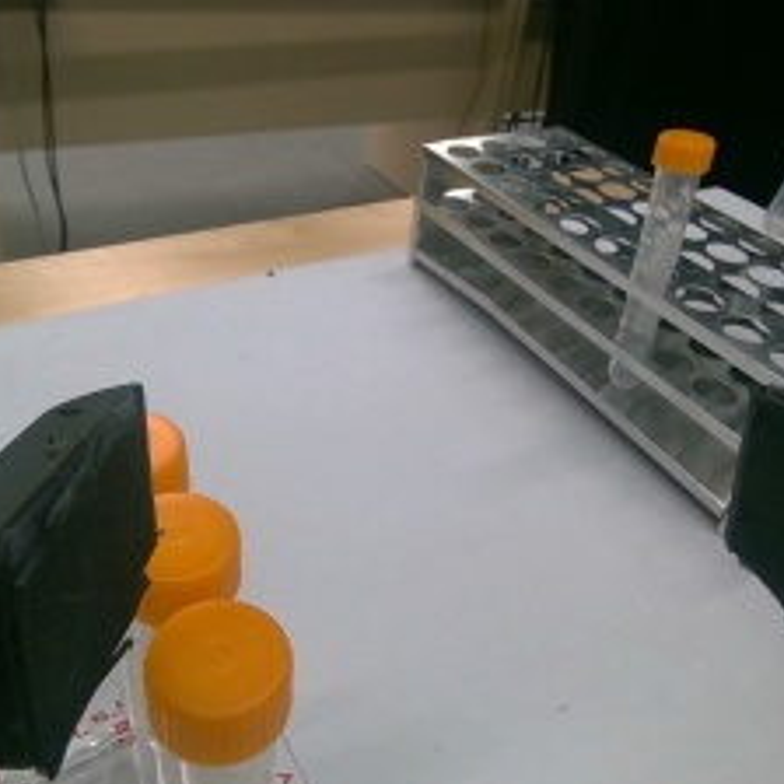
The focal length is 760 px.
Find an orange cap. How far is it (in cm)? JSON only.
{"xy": [218, 666], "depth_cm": 10.5}
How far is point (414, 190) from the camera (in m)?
2.260
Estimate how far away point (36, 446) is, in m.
0.078
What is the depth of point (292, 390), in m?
0.353
